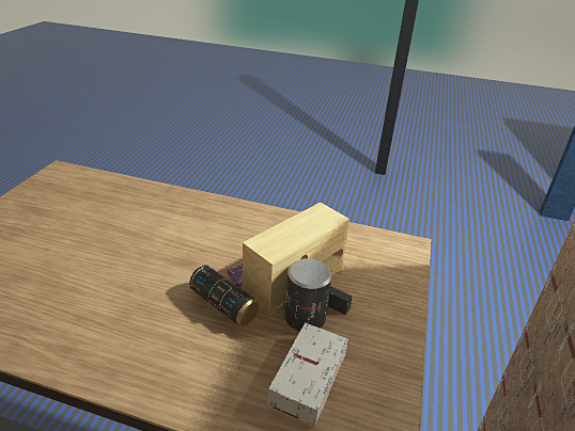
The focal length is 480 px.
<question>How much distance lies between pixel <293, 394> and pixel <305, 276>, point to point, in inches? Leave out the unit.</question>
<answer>7.2</answer>
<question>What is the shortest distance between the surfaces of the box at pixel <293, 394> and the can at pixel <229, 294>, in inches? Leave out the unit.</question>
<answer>3.5</answer>
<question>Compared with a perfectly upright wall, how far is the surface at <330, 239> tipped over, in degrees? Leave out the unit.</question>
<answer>0</answer>
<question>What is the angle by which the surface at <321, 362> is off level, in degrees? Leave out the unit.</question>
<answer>0</answer>
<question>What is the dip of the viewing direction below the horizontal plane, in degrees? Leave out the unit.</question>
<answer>35</answer>
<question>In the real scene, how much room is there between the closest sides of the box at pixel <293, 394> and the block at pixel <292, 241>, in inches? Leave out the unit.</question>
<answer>2.9</answer>
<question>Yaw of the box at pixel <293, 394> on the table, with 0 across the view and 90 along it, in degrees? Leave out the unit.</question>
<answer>66</answer>
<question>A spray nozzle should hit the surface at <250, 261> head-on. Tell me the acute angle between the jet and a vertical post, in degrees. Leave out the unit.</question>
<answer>90</answer>
